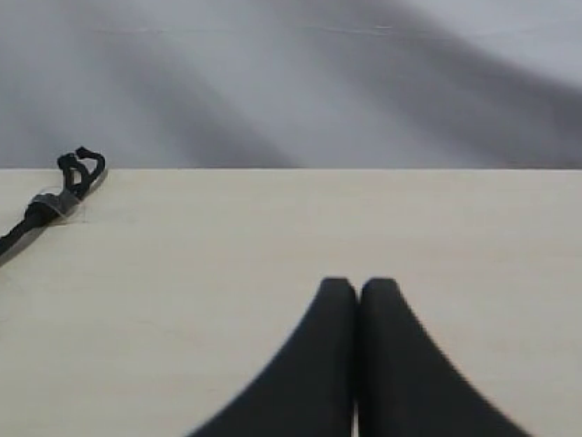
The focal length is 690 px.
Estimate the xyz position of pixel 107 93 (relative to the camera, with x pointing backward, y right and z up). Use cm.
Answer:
(-104.6, -27.5, 18.9)

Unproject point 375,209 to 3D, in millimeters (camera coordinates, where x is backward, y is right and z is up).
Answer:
(-624, 77, 8)

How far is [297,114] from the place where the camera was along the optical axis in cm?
100.7

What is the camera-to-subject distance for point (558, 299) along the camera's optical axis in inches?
19.22

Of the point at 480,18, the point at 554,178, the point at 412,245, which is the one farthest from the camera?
the point at 480,18

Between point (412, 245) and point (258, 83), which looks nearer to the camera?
point (412, 245)

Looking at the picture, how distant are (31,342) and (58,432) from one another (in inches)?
3.66

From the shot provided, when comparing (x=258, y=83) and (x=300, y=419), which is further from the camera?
(x=258, y=83)

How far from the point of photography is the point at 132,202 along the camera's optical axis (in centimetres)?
67.1

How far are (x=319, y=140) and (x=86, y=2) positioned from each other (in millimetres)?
387

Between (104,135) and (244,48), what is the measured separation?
0.876 feet

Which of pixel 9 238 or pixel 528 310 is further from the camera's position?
pixel 9 238

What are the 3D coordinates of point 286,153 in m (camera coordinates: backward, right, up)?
(-1.037, -0.008, 0.098)

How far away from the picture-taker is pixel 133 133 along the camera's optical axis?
3.504ft

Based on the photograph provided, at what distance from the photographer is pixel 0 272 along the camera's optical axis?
1.878 ft

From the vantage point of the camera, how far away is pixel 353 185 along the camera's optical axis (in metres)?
0.671

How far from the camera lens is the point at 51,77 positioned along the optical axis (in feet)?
3.444

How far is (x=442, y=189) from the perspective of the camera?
2.148 ft

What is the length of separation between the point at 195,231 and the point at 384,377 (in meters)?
0.531

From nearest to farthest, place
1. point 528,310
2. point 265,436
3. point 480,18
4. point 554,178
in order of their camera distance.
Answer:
point 265,436
point 528,310
point 554,178
point 480,18

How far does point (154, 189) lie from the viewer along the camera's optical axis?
693 mm

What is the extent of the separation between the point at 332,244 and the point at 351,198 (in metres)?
0.087

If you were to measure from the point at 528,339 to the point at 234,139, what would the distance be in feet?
2.185
